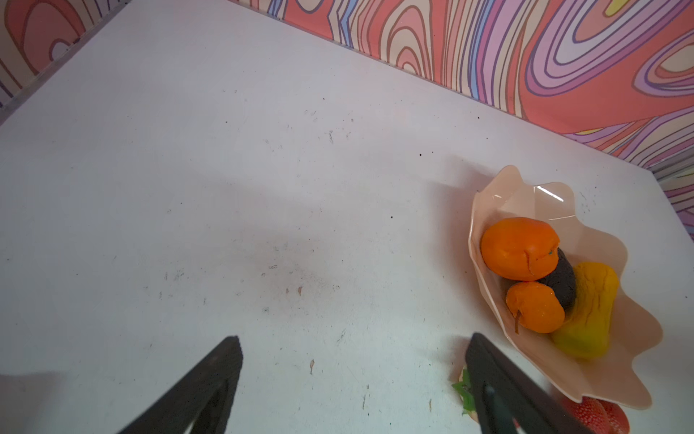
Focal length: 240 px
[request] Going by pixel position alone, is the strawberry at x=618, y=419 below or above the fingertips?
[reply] below
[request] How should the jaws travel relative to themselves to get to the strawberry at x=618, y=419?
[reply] 28.2 centimeters to the right, then 20.5 centimeters down, then 7.1 centimeters forward
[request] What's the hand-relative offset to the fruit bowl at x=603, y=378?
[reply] 26.4 centimeters to the right, then 16.7 centimeters down, then 8.7 centimeters forward
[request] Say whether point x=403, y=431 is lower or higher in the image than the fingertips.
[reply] lower
